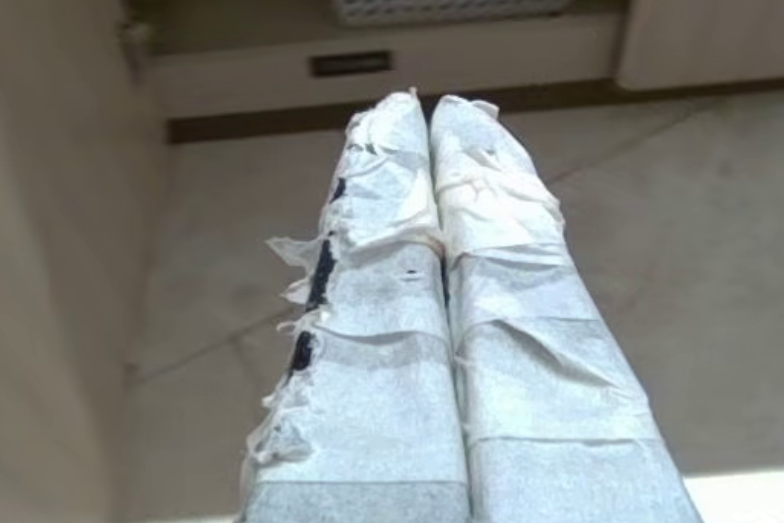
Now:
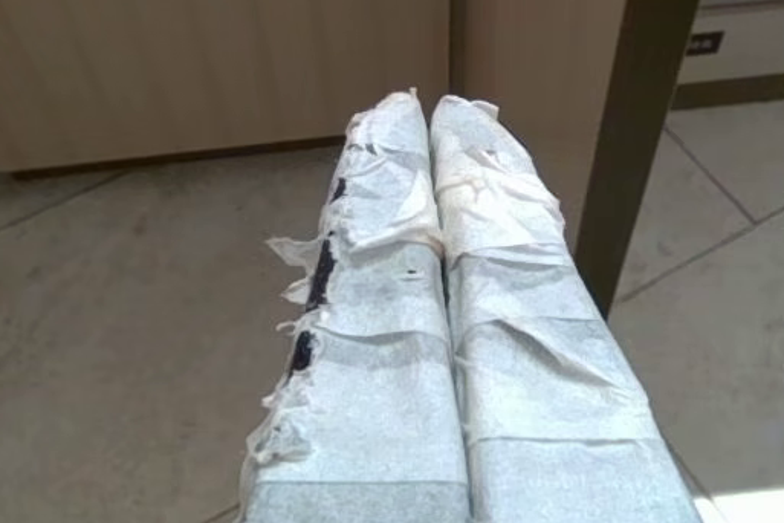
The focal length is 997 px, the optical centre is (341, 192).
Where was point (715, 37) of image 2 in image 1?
[384, 56]
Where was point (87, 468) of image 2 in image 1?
out of view
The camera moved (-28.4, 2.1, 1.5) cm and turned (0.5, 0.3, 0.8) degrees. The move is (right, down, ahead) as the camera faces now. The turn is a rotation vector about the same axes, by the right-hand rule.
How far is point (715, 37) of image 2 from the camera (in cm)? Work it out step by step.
In image 1: (384, 56)
Lens distortion: small
With the camera's turn undone = (384, 56) rotated by (-0.5, -0.3, -0.8) degrees = (377, 64)
Shift in x = 377 - 715 = -338 px
Pixels from centre = 377 - 341 = 36 px
Depth = (focal length * move right - pixels from centre * move ahead) / shift = (997 * (-28.4) - 36 * 1.5) / (-338) = (-28314.8 - 54) / (-338) = -28368.8 / (-338) = 83.9 cm
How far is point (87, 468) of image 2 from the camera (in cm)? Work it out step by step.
In image 1: out of view, so can't triangulate
Depth by eye ≈ 77.4 cm
